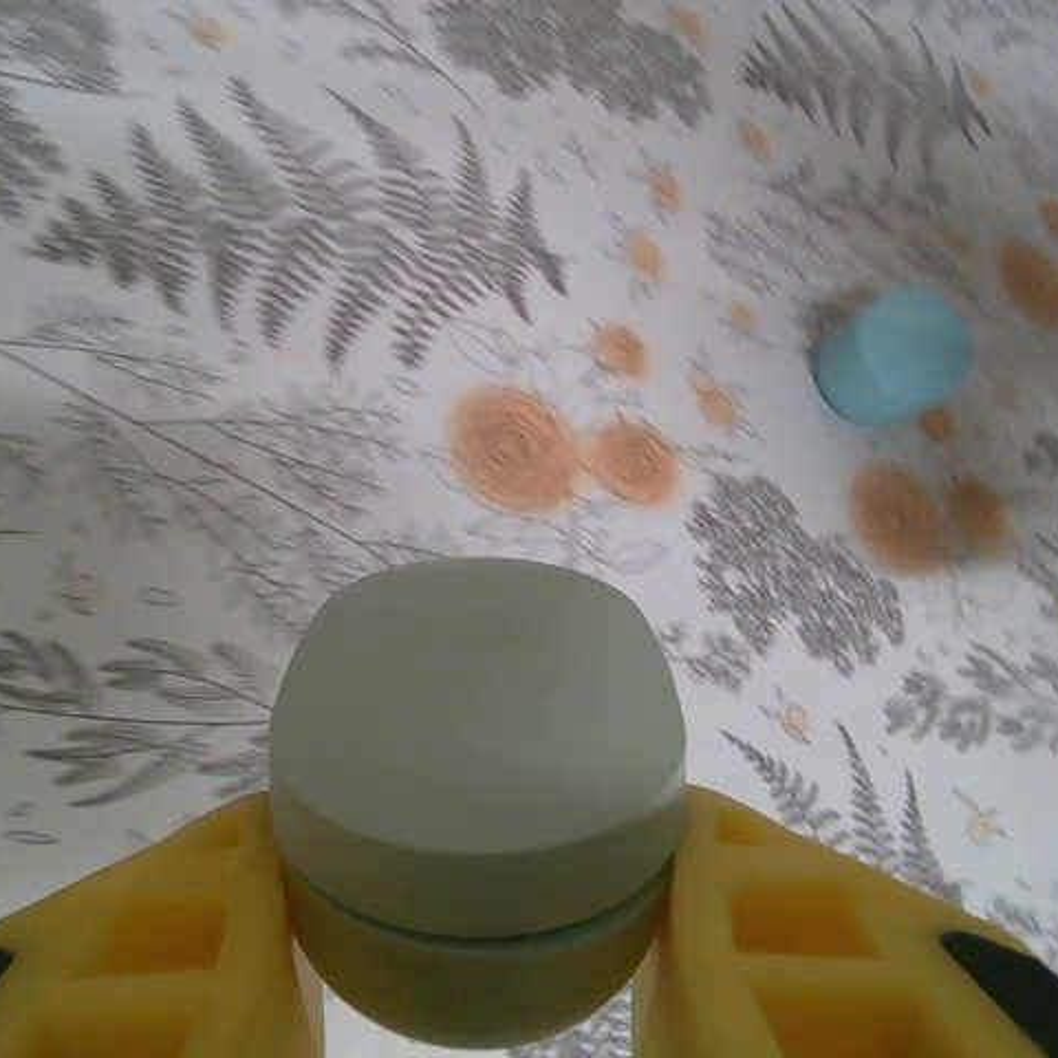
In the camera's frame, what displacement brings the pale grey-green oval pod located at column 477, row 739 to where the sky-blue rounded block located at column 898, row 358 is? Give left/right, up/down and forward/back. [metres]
right: 0.149m, up: 0.076m, forward: 0.219m
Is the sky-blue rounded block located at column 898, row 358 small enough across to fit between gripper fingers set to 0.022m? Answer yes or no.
no
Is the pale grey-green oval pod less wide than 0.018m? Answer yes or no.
no
